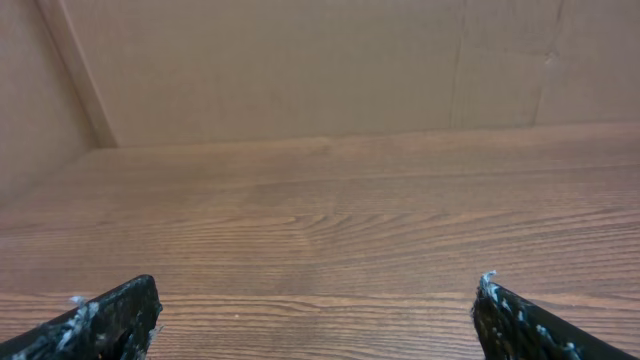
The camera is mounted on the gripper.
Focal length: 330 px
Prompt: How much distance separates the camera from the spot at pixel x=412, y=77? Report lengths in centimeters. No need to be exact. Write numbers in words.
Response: fifty-six centimetres

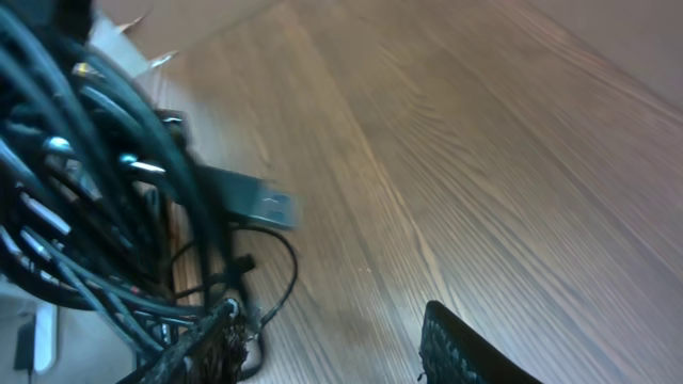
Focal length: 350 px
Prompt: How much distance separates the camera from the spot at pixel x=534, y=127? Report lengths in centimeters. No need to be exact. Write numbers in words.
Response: fifty centimetres

